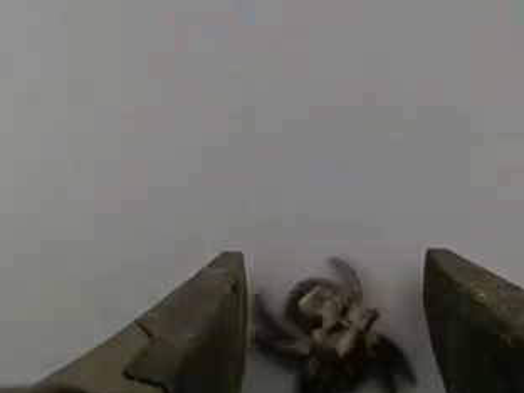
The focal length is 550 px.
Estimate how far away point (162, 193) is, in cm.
12.3
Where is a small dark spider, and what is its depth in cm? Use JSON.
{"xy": [328, 341], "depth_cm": 10.6}
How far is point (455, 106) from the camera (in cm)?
13.6
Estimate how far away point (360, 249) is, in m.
0.116
